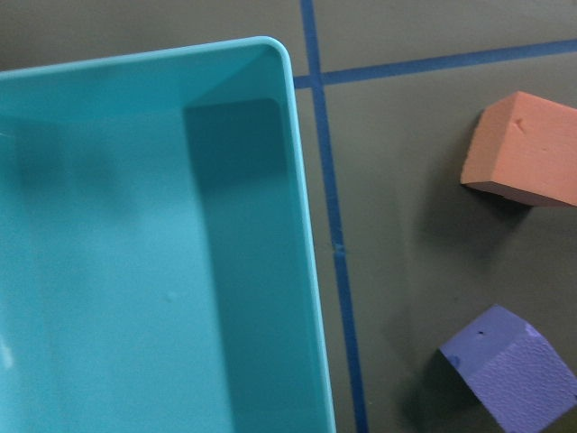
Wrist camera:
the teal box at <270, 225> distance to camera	13.5 inches.
